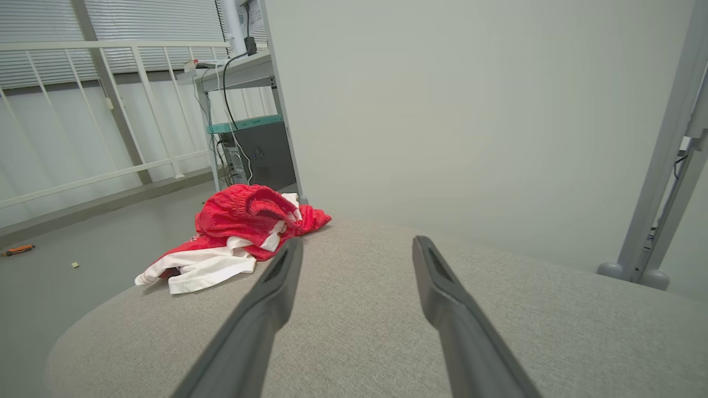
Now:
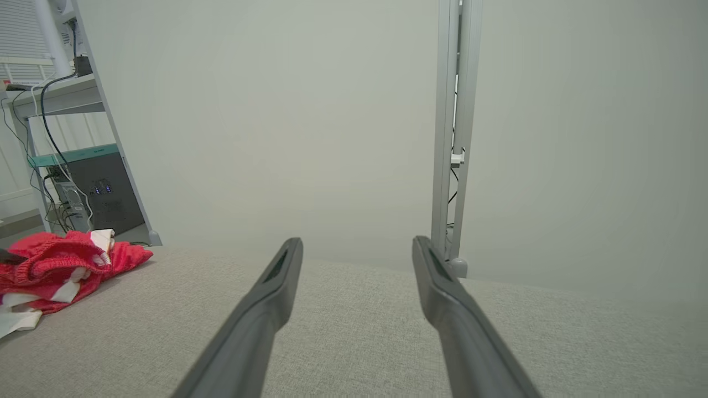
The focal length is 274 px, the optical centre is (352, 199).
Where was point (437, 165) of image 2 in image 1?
[659, 150]
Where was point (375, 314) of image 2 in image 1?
[615, 332]
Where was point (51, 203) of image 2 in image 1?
[221, 163]
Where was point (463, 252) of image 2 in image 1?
[667, 265]
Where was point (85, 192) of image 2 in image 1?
[248, 156]
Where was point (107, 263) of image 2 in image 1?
[299, 219]
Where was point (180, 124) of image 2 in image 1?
[338, 97]
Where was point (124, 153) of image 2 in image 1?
[288, 124]
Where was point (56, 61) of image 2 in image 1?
[235, 40]
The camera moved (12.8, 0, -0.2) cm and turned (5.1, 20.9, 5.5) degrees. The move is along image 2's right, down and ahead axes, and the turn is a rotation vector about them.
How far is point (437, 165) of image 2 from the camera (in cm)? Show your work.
In image 1: (659, 150)
Lens distortion: too large to triangulate
Estimated depth ≈ 58.5 cm
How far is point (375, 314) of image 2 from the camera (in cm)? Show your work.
In image 1: (615, 332)
Lens distortion: too large to triangulate
Estimated depth ≈ 30.3 cm
